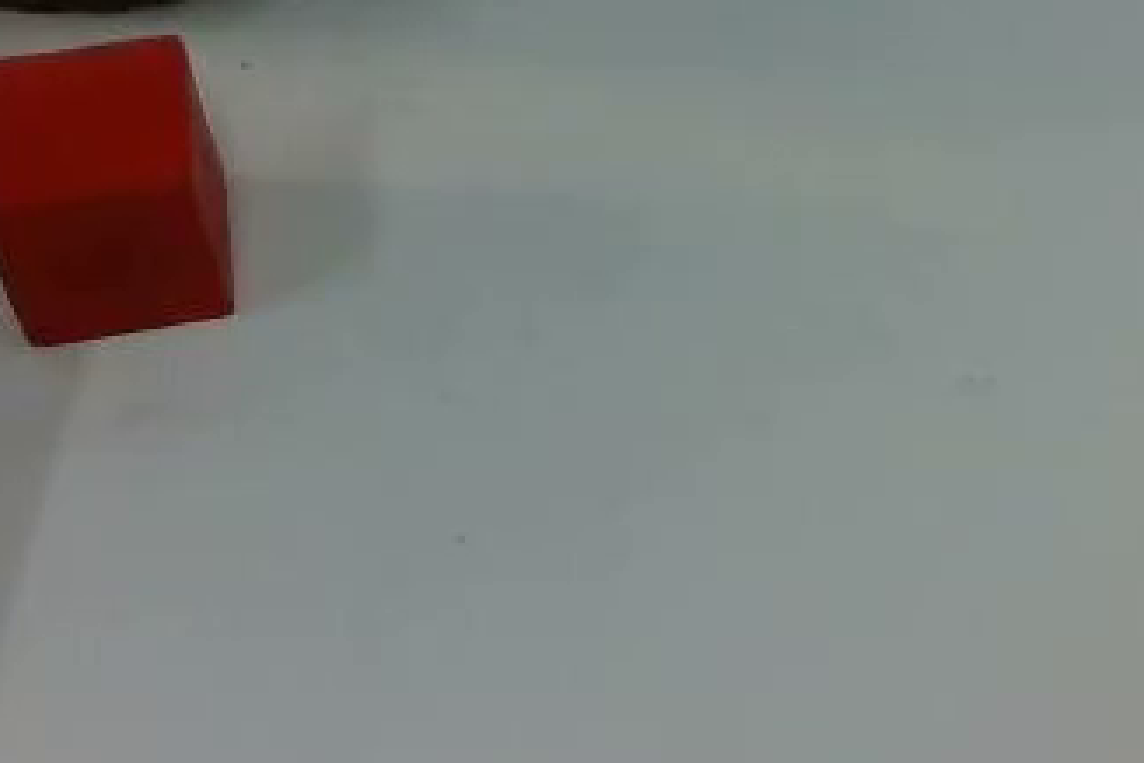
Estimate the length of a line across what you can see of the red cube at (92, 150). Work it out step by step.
True size ≈ 6.6 cm
Edges: (78, 50), (120, 334)
Size in pixels = √((120 − 78)² + (334 − 50)²) = 287 px
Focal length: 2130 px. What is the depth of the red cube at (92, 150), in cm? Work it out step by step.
Depth = focal length × true size / size in pixels = 2130 × 6.6 / 287 = 49.0 cm
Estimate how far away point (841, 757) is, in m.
0.427
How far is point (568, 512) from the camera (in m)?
0.468
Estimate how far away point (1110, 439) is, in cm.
47.7
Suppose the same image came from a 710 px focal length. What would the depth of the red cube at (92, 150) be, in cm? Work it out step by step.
Depth = focal length × true size / size in pixels = 710 × 6.6 / 287 = 16.3 cm
